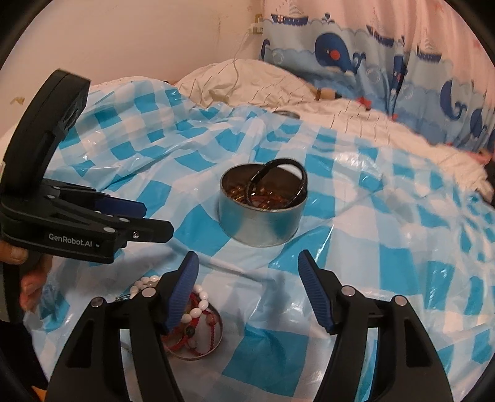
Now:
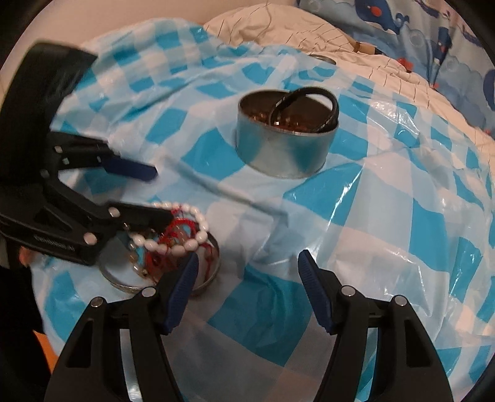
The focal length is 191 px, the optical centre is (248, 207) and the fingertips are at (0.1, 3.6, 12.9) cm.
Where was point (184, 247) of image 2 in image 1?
[190, 315]
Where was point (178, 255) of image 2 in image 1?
[186, 322]
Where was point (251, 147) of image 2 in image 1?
[233, 222]
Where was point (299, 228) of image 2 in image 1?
[285, 290]
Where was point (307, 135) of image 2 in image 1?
[282, 211]
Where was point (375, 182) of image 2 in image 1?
[344, 238]
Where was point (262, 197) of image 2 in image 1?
[250, 268]
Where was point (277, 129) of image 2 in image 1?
[256, 208]
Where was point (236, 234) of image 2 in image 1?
[232, 300]
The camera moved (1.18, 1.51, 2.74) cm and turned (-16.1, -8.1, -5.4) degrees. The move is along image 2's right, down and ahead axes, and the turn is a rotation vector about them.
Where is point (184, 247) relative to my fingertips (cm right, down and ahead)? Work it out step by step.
Match in image 1: (190, 315)
Lens distortion: too large to triangulate
Estimated depth ~ 12.5 cm
Right of the camera ~ -4.4 cm
Down from the camera ~ 2.8 cm
From the fingertips = (right, down, depth) - fingertips = (-4.4, 2.8, 12.5) - (0.1, 3.6, 12.9) = (-4.5, -0.8, -0.4) cm
Between the fingers? maybe
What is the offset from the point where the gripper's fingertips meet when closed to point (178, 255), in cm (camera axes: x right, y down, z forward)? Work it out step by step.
Match in image 1: (186, 322)
Lens distortion: too large to triangulate
Estimated depth ~ 12.1 cm
Right of the camera ~ -4.7 cm
Down from the camera ~ 3.3 cm
From the fingertips = (right, down, depth) - fingertips = (-4.7, 3.3, 12.1) - (0.1, 3.6, 12.9) = (-4.8, -0.3, -0.8) cm
Between the fingers? maybe
